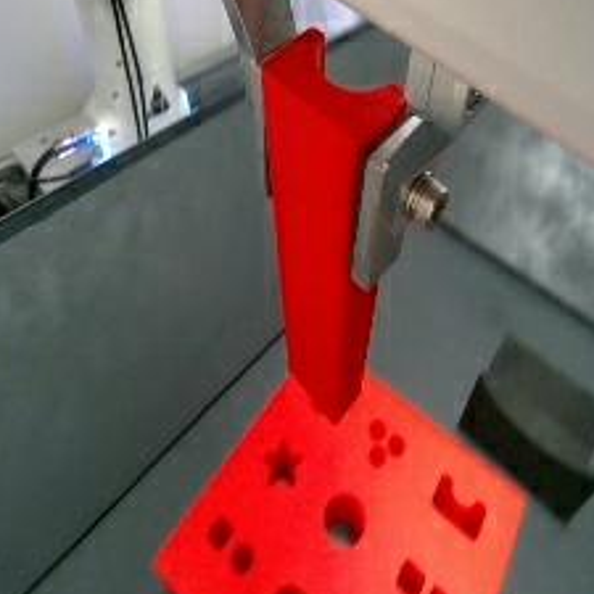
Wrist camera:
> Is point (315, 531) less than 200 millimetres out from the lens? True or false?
false
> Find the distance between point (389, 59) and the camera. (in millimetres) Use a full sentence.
The estimated depth of point (389, 59) from the camera is 638 millimetres.
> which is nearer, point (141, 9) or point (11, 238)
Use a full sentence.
From the camera's viewpoint, the closer of point (141, 9) and point (11, 238) is point (11, 238).
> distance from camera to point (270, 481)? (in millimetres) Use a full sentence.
The camera depth at point (270, 481) is 376 millimetres.
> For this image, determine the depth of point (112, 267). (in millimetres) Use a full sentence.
The camera's distance to point (112, 267) comes out to 408 millimetres.
